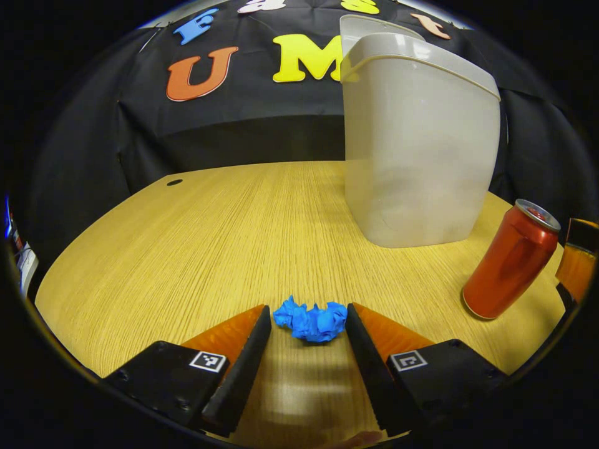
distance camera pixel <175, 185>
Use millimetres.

Maybe 460 millimetres.

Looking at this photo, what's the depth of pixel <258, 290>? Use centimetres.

Approximately 16.9 centimetres.

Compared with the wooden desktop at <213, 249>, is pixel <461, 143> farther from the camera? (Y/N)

N

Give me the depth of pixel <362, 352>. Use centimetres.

Around 8.7 centimetres.

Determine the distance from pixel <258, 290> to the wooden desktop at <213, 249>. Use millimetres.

They're about 91 millimetres apart.

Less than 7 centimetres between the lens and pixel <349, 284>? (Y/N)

N

